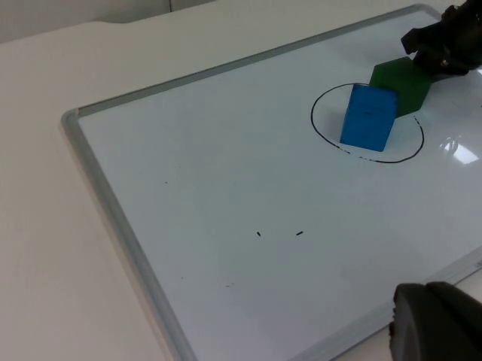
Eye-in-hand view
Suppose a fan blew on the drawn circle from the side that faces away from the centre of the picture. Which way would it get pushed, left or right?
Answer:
Left.
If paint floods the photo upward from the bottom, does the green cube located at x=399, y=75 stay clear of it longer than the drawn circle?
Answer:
Yes.
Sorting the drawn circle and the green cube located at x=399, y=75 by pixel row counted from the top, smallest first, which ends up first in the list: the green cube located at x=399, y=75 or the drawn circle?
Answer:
The green cube.
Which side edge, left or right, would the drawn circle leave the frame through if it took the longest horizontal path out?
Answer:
Left.
